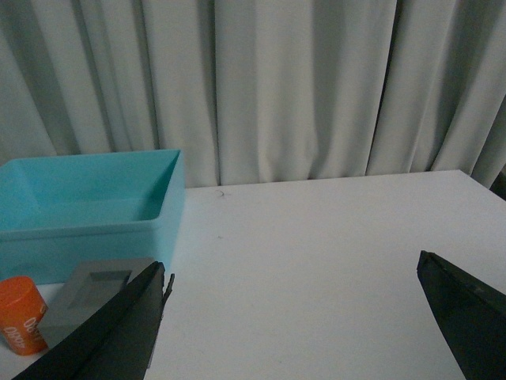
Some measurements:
Prompt: tool tip to the small orange cylinder at (24, 308), distance please
Response: 36.0 cm, roughly.

